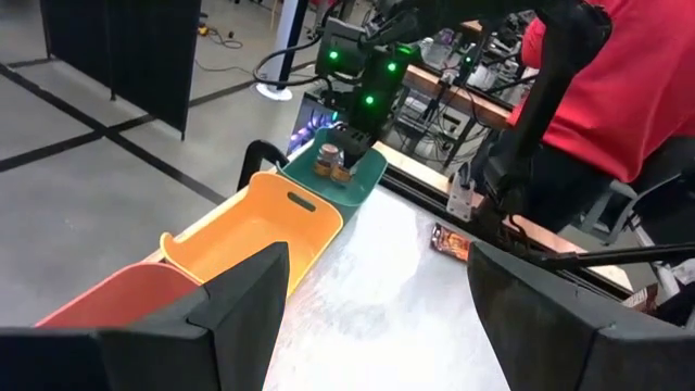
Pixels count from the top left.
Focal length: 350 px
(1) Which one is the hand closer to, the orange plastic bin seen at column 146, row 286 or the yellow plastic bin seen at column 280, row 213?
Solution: The orange plastic bin.
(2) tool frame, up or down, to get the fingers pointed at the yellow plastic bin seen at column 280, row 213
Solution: Down.
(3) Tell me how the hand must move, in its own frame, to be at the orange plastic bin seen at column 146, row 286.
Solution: Left: 0.203 m / down: 0.135 m / forward: 0.184 m.
